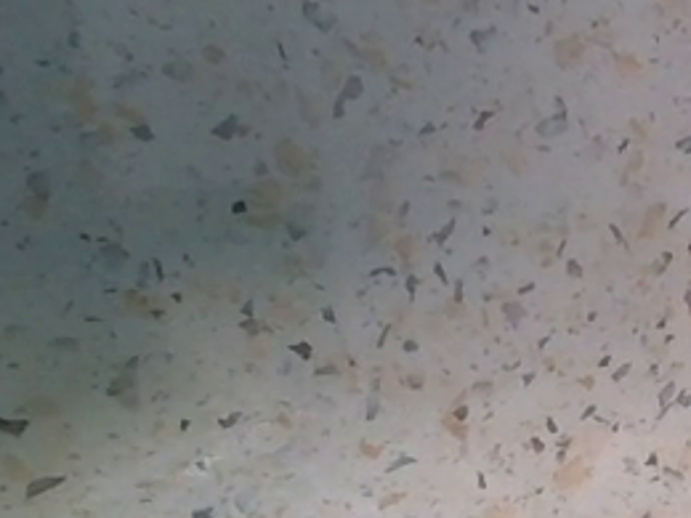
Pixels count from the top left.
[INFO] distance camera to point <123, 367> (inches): 4.5
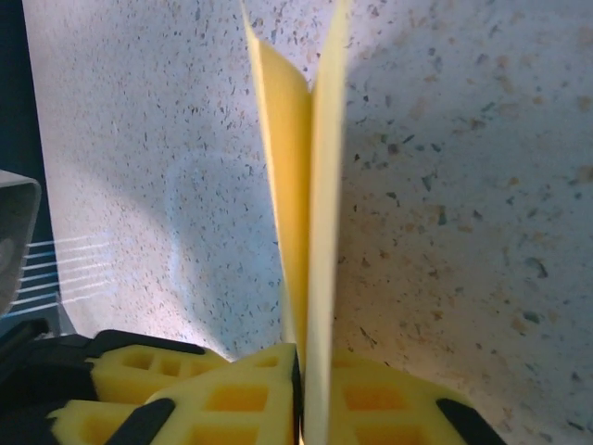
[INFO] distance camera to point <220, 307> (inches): 6.9
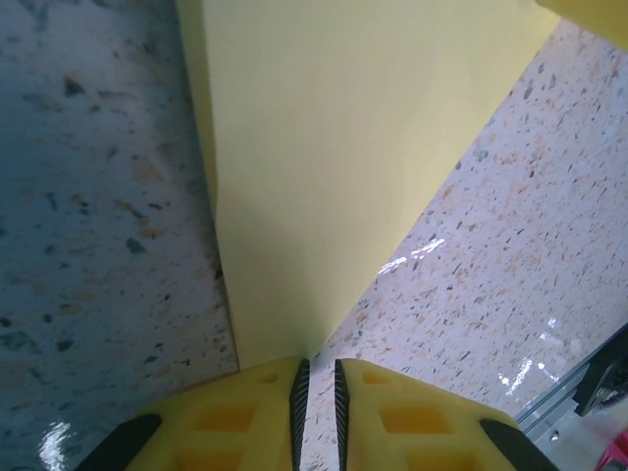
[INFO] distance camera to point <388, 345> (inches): 4.4
